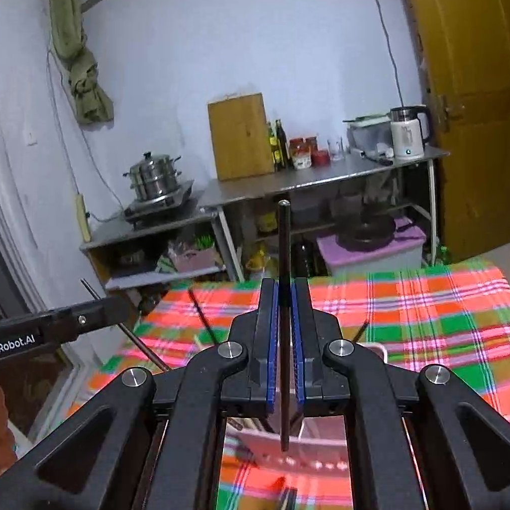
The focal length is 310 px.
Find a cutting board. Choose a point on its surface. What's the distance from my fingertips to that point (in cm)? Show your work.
Where the fingertips would meet: pixel (283, 295), depth ≈ 12.9 cm
Cutting board: pixel (239, 134), depth ≈ 163.8 cm
Forward = object depth − fingertip depth = 163.8 − 12.9 = 150.9 cm
Right of the fingertips ≈ -22.6 cm
Down from the fingertips ≈ -44.4 cm
Total distance = √(forward² + right² + down²) = √(150.9² + (-22.6)² + (-44.4)²) = 158.9 cm
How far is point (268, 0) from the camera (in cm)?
145.2
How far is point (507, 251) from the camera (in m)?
1.572
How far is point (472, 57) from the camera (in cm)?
126.3
